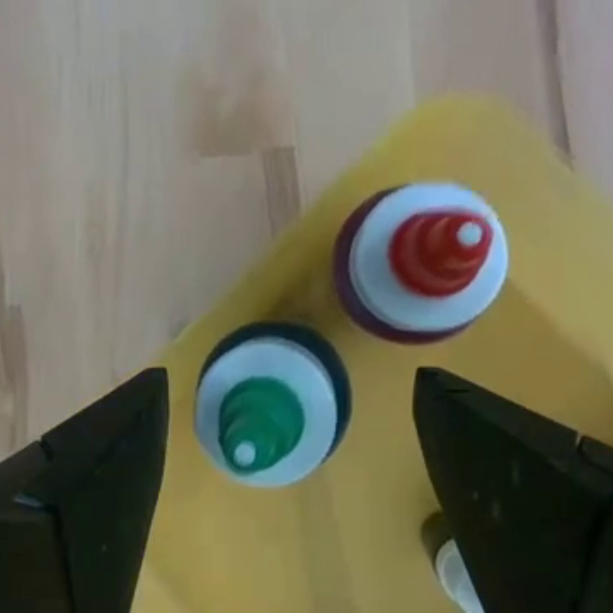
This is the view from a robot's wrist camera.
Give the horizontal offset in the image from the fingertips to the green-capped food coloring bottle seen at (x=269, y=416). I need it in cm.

Left 0.7 cm.

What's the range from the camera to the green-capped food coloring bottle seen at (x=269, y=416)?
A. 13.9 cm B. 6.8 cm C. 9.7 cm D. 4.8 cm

C. 9.7 cm

